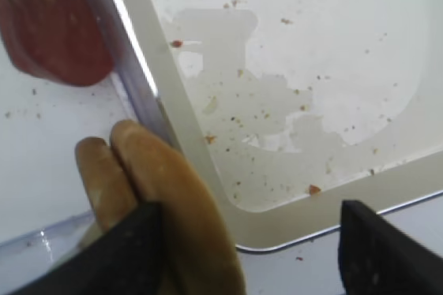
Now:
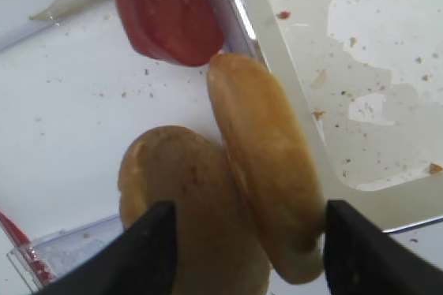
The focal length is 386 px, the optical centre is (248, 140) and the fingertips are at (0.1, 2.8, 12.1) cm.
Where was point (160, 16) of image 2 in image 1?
[42, 35]
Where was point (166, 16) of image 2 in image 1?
[50, 35]
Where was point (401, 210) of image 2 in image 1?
[282, 229]
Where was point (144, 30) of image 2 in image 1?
[22, 47]
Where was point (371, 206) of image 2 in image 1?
[257, 226]
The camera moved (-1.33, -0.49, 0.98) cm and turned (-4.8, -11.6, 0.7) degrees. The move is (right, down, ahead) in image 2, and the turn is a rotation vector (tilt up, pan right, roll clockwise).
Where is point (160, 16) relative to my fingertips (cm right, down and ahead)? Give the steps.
Match in image 1: (42, 35)
Lens distortion: small
Corrected for the turn = (42, 35) rotated by (4.8, 11.6, -0.7) degrees = (129, 11)
Shift in x = 129 - 160 = -31 px
Pixels from centre = 129 - 248 = -119 px
Depth = (focal length * move right - pixels from centre * move ahead) / shift = (386 * (-1.33) - (-119) * 0.98) / (-31) = (-513.38 - (-116.62)) / (-31) = -396.76 / (-31) = 12.8 cm
Right of the camera = (x - centre x) * depth / focal length = (160 - 248) * 12.8 / 386 = -2.9 cm
Down from the camera = (y - centre y) * depth / focal length = (16 - 140) * 12.8 / 386 = -4.1 cm
Offset = (right, down, depth) - fingertips = (-2.9, -4.1, 12.8) - (0.1, 2.8, 12.1) = (-3.0, -6.9, 0.7) cm
Between the fingers? no
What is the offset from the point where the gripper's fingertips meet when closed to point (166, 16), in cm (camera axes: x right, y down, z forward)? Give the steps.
Match in image 1: (50, 35)
Lens distortion: small
Corrected for the turn = (50, 35) rotated by (4.8, 11.6, -0.7) degrees = (136, 11)
Shift in x = 136 - 166 = -30 px
Pixels from centre = 136 - 248 = -112 px
Depth = (focal length * move right - pixels from centre * move ahead) / shift = (386 * (-1.33) - (-112) * 0.98) / (-30) = (-513.38 - (-109.76)) / (-30) = -403.62 / (-30) = 13.5 cm
Right of the camera = (x - centre x) * depth / focal length = (166 - 248) * 13.5 / 386 = -2.9 cm
Down from the camera = (y - centre y) * depth / focal length = (16 - 140) * 13.5 / 386 = -4.3 cm
Offset = (right, down, depth) - fingertips = (-2.9, -4.3, 13.5) - (0.1, 2.8, 12.1) = (-3.0, -7.1, 1.4) cm
Between the fingers? no
